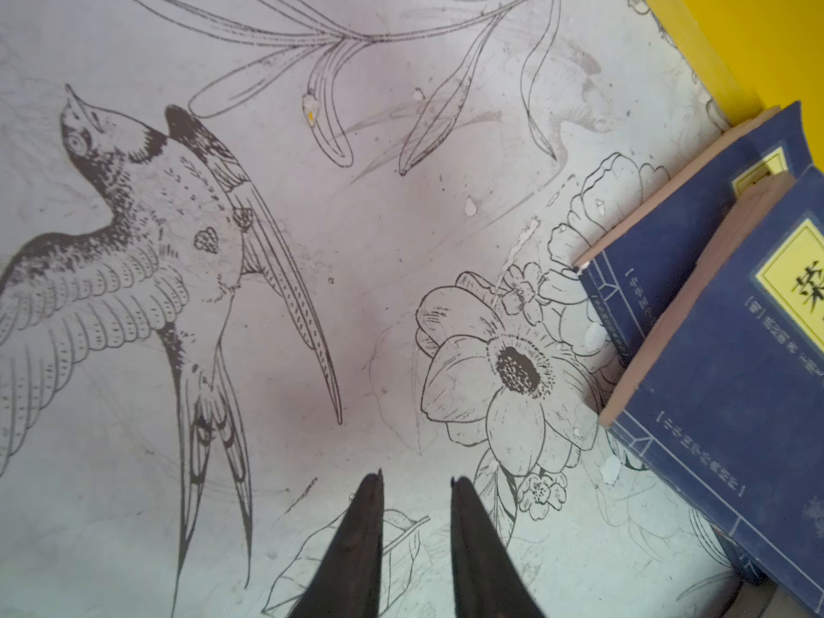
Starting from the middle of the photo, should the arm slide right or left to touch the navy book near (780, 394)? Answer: right
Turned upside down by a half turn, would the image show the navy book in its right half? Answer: no
